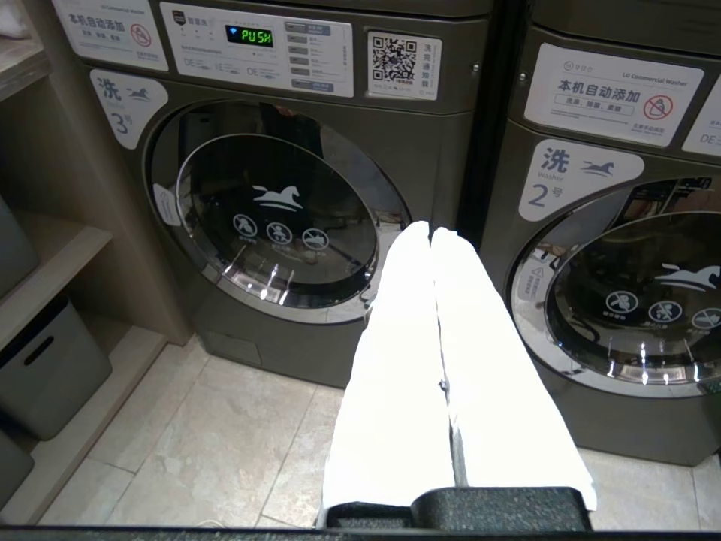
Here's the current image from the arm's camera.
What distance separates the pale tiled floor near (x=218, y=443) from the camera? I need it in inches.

50.3 in

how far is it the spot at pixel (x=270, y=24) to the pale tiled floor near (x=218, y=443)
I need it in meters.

1.014 m

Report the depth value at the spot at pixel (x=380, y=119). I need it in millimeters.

740 mm

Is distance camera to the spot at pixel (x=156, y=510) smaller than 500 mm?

no

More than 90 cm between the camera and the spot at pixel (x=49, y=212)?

yes

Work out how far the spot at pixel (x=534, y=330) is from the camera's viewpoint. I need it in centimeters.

94.6 cm

